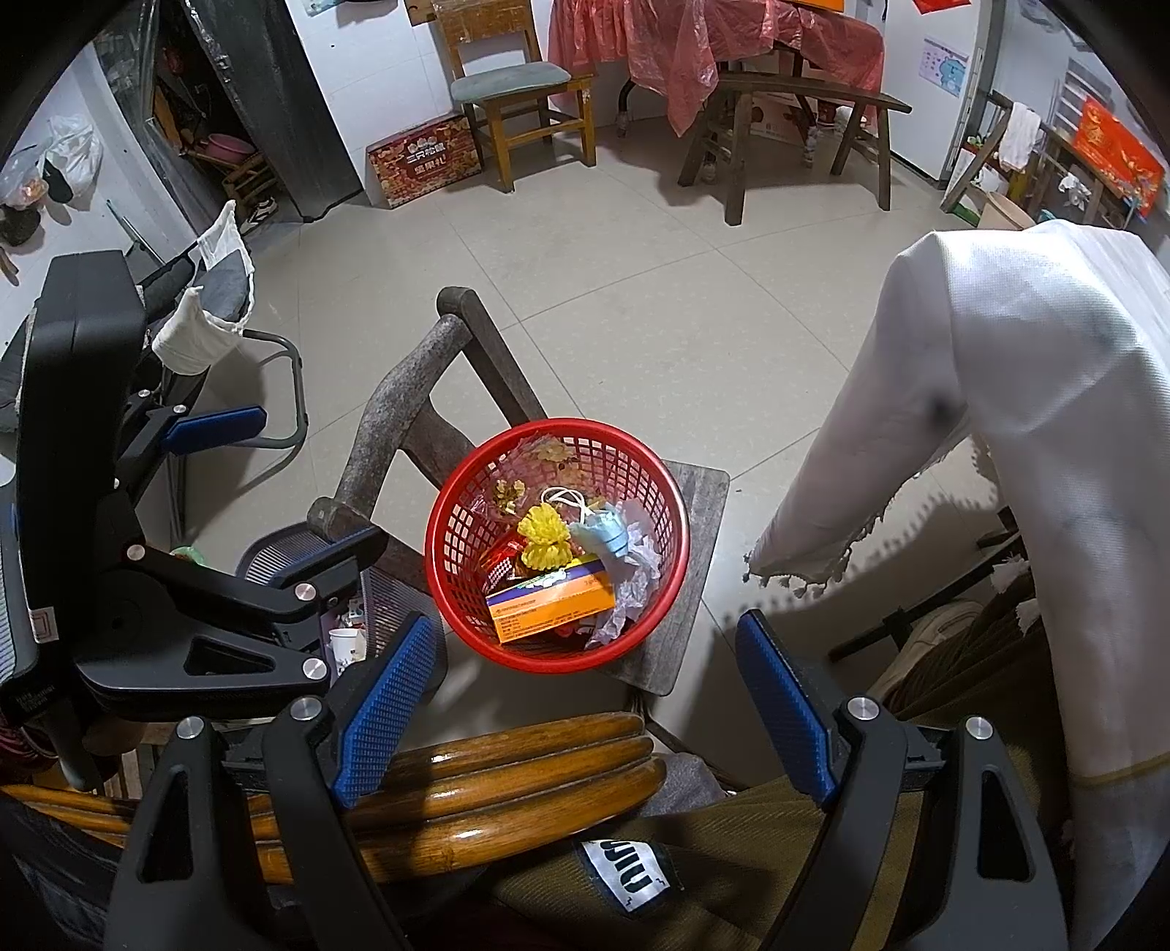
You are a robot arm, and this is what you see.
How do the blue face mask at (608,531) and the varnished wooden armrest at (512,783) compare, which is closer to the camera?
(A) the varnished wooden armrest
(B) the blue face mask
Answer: A
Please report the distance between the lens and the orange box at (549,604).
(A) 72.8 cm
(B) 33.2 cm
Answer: B
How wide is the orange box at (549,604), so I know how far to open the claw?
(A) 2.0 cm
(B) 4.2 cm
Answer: B
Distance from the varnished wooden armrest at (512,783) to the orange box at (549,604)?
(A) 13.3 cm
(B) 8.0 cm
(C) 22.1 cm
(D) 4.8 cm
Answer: C
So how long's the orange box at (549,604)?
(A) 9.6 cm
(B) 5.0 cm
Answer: A
